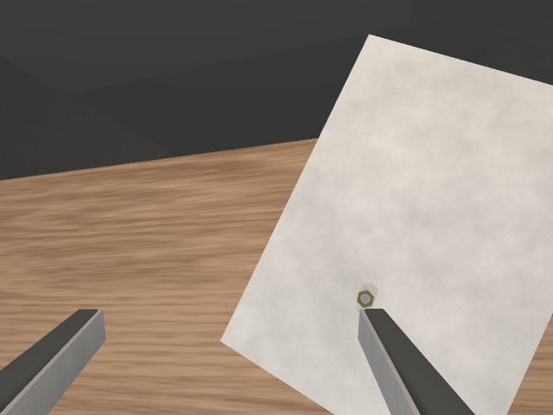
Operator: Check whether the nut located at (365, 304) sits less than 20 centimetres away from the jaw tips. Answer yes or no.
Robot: No
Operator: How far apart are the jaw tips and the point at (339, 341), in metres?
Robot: 0.306 metres
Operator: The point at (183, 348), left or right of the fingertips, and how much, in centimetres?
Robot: Left 9.2 centimetres
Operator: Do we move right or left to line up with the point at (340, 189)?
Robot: Right
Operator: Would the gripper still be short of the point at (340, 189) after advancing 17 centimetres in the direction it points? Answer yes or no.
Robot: Yes
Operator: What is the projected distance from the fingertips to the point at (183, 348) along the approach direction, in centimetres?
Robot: 28.5 centimetres
